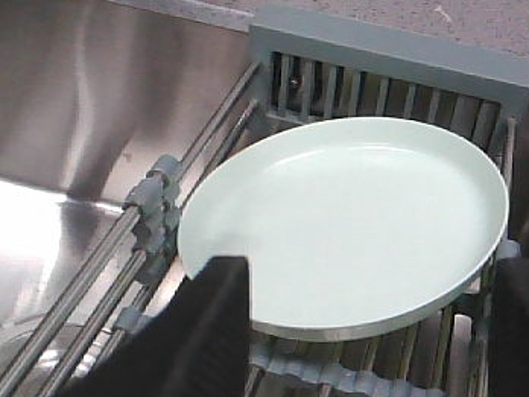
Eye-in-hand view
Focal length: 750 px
Operator: Toward the pale mint-green plate located at (348, 218), does the roll-up drying rack located at (377, 384) need to move up or down in the image?
Robot: up
Operator: The pale mint-green plate located at (348, 218) to the right of the gripper?
Robot: no
